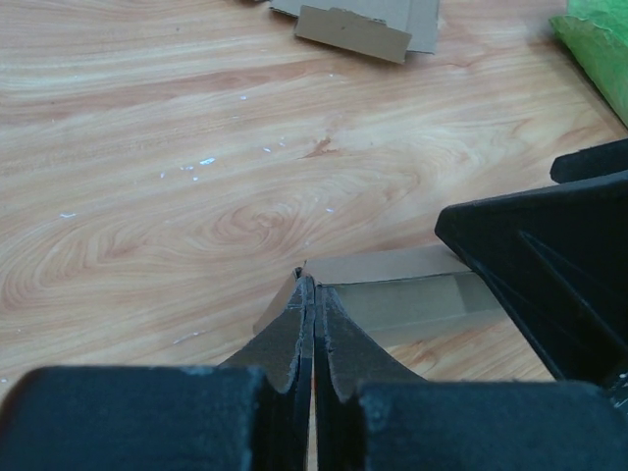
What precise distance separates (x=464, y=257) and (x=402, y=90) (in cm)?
20.2

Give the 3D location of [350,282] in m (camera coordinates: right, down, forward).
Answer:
(0.012, 0.015, 0.141)

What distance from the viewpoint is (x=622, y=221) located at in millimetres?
105

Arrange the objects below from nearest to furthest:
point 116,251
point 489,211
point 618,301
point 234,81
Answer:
point 618,301 < point 489,211 < point 116,251 < point 234,81

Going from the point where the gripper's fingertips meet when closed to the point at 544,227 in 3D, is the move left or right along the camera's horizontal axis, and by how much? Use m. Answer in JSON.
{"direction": "right", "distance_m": 0.068}

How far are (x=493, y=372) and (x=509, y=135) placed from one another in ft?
0.61

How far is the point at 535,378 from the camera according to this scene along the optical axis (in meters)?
0.26

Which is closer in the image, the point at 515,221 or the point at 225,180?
the point at 515,221

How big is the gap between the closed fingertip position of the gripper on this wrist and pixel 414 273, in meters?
0.04

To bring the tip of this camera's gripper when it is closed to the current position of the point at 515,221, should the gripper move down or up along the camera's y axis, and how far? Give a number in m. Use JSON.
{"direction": "up", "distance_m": 0.023}

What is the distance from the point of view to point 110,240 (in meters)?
0.22

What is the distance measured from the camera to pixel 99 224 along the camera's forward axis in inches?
8.69

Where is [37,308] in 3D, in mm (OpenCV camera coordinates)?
(-130, 34, 199)

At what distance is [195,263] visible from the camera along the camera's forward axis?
227 mm

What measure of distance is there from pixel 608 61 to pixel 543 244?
1.083 ft

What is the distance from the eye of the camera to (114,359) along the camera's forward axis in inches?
7.87

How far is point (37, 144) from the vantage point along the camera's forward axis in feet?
0.74

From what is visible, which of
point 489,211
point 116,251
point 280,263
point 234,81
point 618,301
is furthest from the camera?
point 234,81

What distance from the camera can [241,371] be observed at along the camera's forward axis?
33 mm

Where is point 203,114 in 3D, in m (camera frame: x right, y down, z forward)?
(-0.068, -0.075, 0.262)

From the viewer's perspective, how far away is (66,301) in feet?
0.67

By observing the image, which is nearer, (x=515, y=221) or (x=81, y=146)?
(x=515, y=221)

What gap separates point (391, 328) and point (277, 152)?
0.494ft

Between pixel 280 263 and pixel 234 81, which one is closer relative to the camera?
pixel 280 263

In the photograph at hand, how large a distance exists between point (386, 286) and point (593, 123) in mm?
337

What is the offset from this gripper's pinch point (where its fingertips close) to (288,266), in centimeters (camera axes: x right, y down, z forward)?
(-1.4, -0.1, 9.2)

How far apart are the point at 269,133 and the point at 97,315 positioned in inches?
5.68
